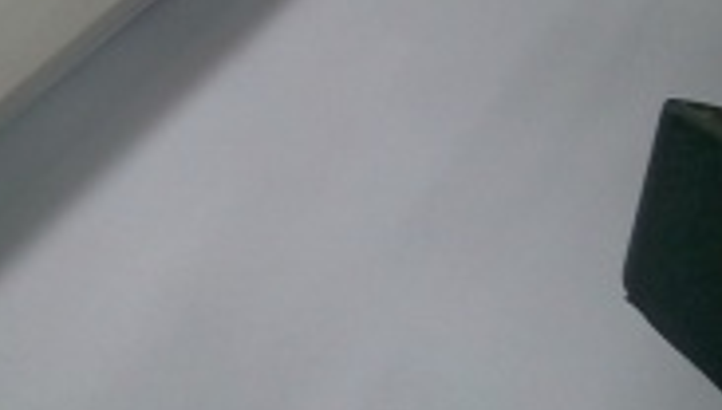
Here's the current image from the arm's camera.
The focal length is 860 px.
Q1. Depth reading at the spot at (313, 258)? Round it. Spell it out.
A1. Twenty-seven centimetres

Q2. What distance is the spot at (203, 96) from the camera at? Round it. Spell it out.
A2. Thirty centimetres

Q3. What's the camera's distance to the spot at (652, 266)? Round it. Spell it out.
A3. Ten centimetres

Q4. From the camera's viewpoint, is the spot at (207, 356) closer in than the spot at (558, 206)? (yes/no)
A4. Yes

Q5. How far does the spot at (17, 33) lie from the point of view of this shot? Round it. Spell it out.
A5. Twenty-eight centimetres

